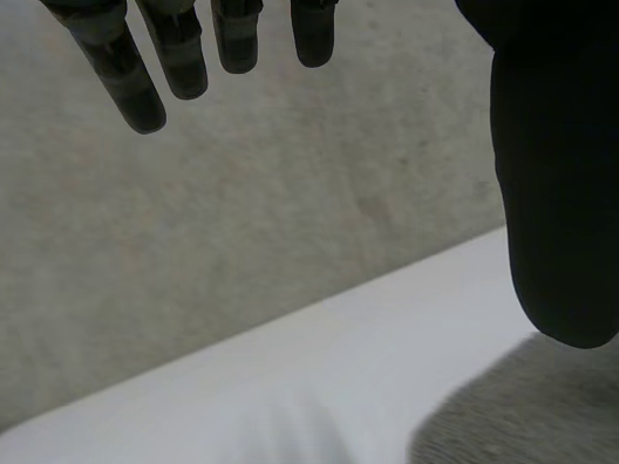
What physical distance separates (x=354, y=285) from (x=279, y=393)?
0.908ft

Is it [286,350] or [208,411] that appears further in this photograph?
[286,350]

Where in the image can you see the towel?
(564, 443)

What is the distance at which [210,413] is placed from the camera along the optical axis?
1.465ft

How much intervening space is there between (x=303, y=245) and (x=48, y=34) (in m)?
0.414

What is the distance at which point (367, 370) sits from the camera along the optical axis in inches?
16.78

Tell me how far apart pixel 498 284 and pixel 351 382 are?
0.220m

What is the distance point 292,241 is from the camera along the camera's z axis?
2.177 feet

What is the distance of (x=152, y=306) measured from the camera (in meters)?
0.634

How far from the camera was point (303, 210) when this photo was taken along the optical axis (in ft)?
2.172

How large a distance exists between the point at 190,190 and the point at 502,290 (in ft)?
1.355

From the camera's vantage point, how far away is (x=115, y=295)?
2.044 feet

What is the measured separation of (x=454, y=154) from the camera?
701 mm

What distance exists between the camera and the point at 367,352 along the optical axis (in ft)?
1.526

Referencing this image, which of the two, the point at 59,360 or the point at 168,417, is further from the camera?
the point at 59,360

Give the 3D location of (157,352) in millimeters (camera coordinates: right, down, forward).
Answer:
(-209, 166, 640)

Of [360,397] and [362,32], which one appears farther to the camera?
[362,32]

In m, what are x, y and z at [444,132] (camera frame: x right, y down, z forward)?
(0.206, -0.151, 0.694)
